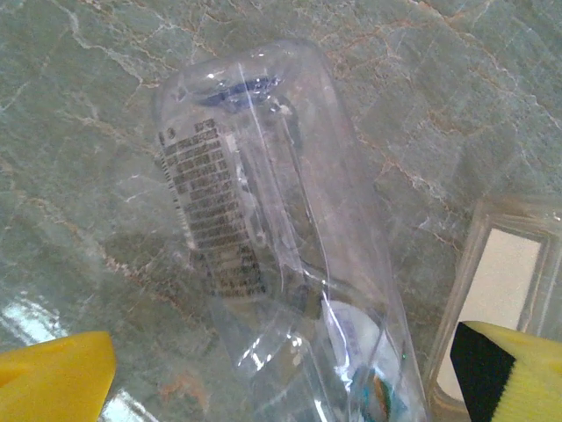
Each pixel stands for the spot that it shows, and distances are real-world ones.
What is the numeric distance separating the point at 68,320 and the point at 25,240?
0.032 m

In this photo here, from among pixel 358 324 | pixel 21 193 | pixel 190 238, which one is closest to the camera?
pixel 190 238

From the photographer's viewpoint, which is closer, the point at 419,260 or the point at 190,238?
the point at 190,238

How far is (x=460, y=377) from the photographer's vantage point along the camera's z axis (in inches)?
3.51

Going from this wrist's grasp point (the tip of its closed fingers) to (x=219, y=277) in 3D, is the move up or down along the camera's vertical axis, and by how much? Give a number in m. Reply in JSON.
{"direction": "up", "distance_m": 0.019}

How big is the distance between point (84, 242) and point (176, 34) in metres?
0.080

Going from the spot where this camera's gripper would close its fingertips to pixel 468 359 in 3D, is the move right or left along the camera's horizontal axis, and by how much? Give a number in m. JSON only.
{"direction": "right", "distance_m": 0.046}

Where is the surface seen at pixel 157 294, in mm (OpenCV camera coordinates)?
(-44, 30, 127)

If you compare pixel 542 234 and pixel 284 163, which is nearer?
pixel 284 163

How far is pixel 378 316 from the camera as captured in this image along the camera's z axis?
14.3 cm

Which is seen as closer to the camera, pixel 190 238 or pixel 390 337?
pixel 190 238

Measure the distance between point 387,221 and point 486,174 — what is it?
0.159 feet

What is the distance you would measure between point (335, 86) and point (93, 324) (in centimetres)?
12.6

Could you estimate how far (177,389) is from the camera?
0.433 ft

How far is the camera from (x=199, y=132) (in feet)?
0.260

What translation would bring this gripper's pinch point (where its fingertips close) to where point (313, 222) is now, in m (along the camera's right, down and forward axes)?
(0.013, -0.030, 0.041)

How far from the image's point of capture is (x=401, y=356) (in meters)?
0.147

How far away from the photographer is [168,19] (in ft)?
0.391

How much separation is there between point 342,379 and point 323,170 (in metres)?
0.087

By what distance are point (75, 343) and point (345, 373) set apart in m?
0.104

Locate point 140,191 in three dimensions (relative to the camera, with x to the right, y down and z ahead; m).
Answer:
(-0.048, -0.007, 0.123)

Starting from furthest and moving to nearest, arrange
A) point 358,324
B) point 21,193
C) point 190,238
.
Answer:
point 358,324 > point 21,193 > point 190,238

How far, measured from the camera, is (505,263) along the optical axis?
0.151m

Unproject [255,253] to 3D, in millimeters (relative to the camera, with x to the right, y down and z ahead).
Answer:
(-5, 10, 79)

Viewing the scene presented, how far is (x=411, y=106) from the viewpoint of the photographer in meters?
0.137

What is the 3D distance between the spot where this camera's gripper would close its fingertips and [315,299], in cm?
4.7

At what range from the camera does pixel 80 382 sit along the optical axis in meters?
0.081
